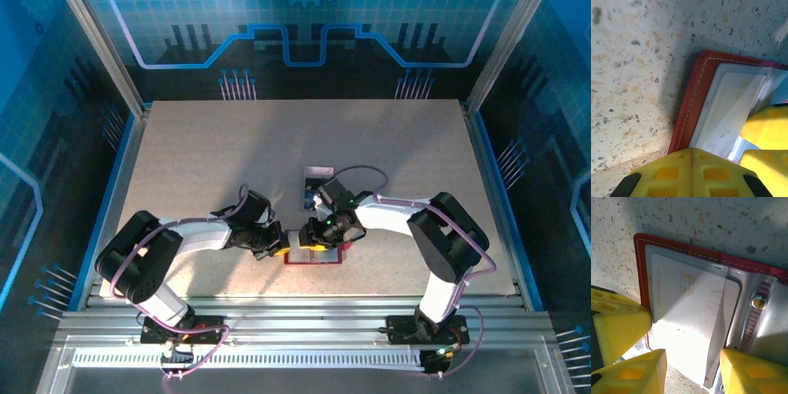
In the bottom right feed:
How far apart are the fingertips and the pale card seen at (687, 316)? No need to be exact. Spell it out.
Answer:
one inch
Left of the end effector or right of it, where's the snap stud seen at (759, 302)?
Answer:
right
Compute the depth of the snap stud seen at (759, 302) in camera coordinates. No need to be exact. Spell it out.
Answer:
three inches
